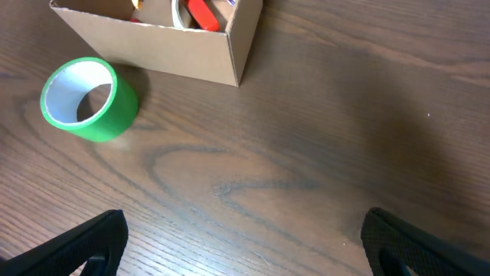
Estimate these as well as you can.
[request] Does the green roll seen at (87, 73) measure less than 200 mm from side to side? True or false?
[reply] true
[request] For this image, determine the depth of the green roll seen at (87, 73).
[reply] 303 mm
